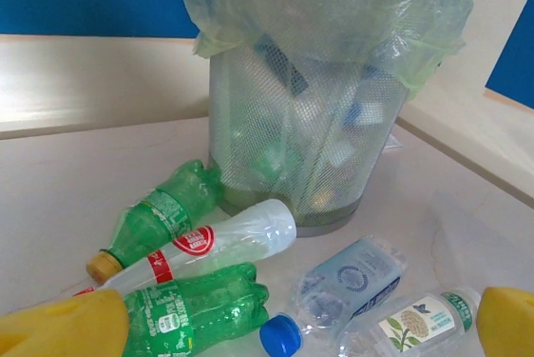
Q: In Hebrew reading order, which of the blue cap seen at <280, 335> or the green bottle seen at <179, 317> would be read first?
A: the blue cap
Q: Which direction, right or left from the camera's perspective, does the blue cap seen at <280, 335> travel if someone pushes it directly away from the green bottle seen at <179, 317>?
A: right
